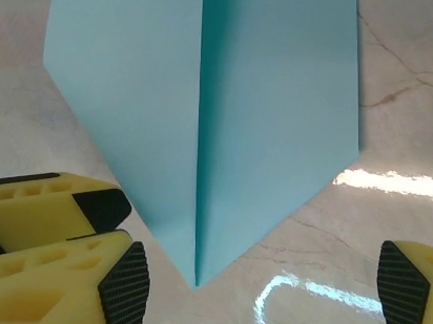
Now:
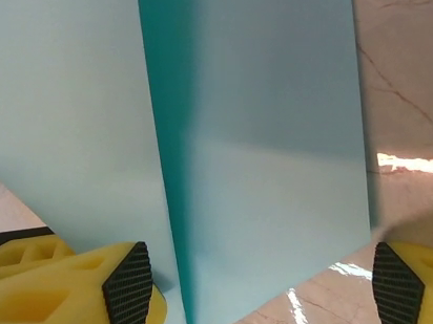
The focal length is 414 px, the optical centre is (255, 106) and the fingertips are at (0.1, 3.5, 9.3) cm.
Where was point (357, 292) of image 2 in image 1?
[345, 207]
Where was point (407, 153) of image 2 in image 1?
[387, 89]
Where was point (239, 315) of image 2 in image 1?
[240, 250]
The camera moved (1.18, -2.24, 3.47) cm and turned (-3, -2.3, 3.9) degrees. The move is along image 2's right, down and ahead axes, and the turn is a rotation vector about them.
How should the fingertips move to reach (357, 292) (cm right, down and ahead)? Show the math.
In image 1: (345, 207)
Lens distortion: small
Without the rotation = (345, 207) rotated by (3, 2.3, -3.9) degrees = (367, 178)
Shift in y = 178 - 292 = -114 px
Pixels from centre = 178 - 106 = 72 px
Depth = (focal length · move down - pixels from centre · move ahead) / shift = (414 · (-2.24) - 72 · 3.47) / (-114) = (-927.36 - 249.84) / (-114) = -1177.2 / (-114) = 10.3 cm
Right of the camera = (x - centre x) · depth / focal length = (357 - 255) · 10.3 / 414 = 2.5 cm
Down from the camera = (y - centre y) · depth / focal length = (292 - 106) · 10.3 / 414 = 4.6 cm
From the fingertips = (right, down, depth) - fingertips = (2.5, 4.6, 10.3) - (0.1, 3.5, 9.3) = (2.4, 1.1, 1.0) cm
Would closing now pinch that exact spot? maybe
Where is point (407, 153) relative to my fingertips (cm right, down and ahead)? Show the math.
In image 1: (387, 89)
Lens distortion: small
Without the rotation = (387, 89) rotated by (3, 2.3, -3.9) degrees = (404, 57)
Shift in y = 57 - 153 = -96 px
Pixels from centre = 57 - 106 = -49 px
Depth = (focal length · move down - pixels from centre · move ahead) / shift = (414 · (-2.24) - (-49) · 3.47) / (-96) = (-927.36 - (-170.03)) / (-96) = -757.33 / (-96) = 7.9 cm
Right of the camera = (x - centre x) · depth / focal length = (407 - 255) · 7.9 / 414 = 2.9 cm
Down from the camera = (y - centre y) · depth / focal length = (153 - 106) · 7.9 / 414 = 0.9 cm
From the fingertips = (right, down, depth) - fingertips = (2.9, 0.9, 7.9) - (0.1, 3.5, 9.3) = (2.8, -2.6, -1.4) cm
Would closing now pinch that exact spot? no
